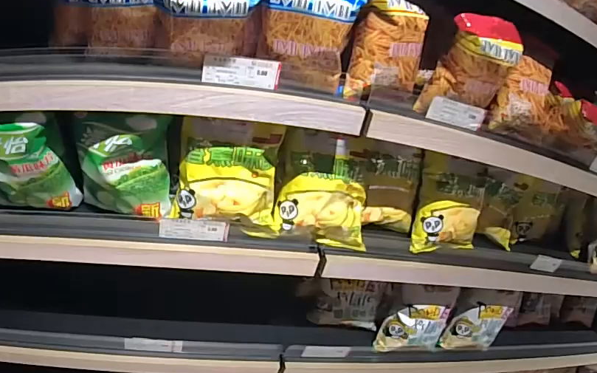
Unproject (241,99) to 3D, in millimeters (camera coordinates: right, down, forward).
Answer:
(-66, -107, 554)

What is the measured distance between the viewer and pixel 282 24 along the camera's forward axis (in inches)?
21.32

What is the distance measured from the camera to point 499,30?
581mm

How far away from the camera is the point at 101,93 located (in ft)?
1.646

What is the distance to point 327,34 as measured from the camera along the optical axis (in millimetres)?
539

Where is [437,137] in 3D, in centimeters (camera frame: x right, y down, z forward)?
(20.8, -7.7, 65.3)

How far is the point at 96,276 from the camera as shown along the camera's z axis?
5.729ft

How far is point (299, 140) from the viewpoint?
0.695 meters

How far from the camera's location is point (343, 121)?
60.4 centimetres

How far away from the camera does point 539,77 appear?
0.664m

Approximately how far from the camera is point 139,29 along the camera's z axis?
537 millimetres
